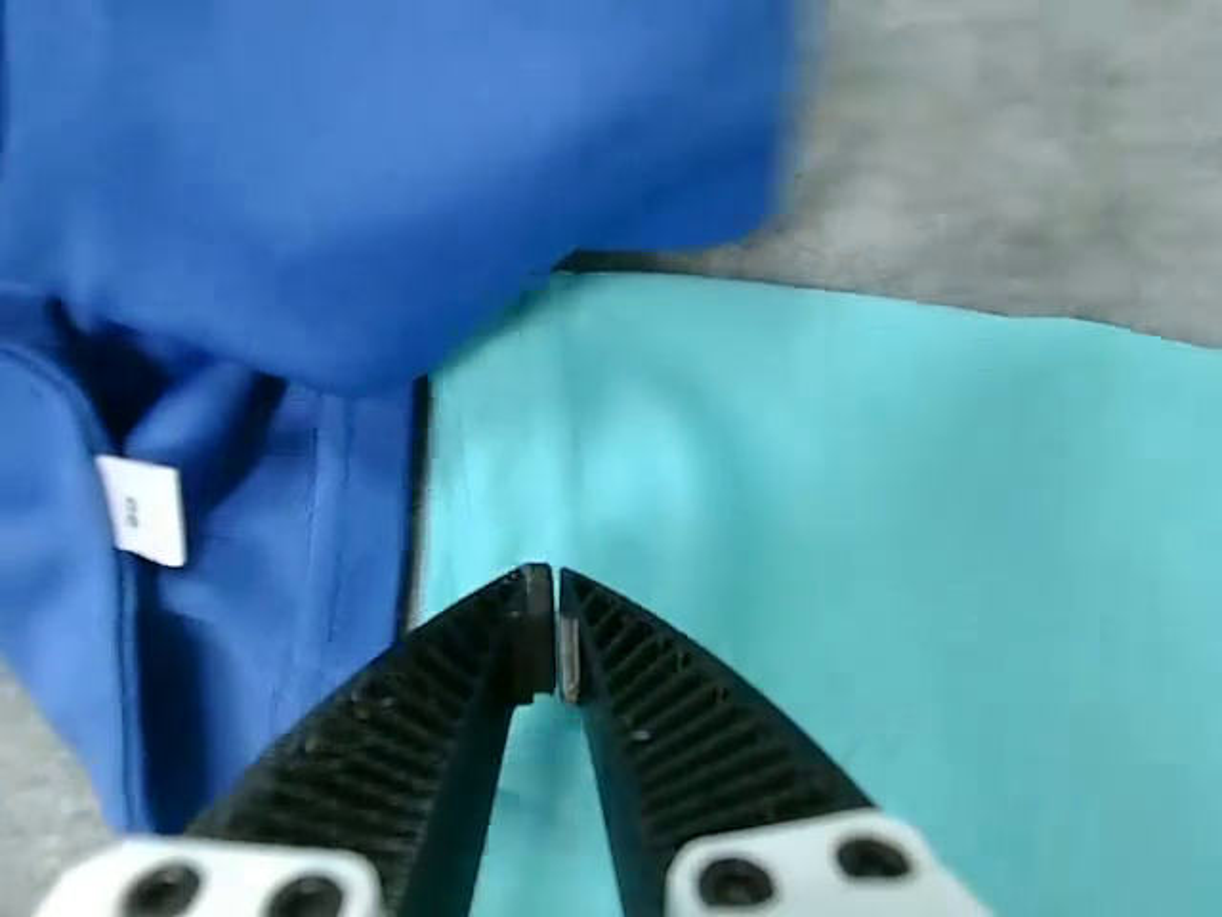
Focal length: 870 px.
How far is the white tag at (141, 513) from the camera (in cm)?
12.6
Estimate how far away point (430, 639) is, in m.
0.109
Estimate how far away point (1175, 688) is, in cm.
14.2
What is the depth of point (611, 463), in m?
0.142
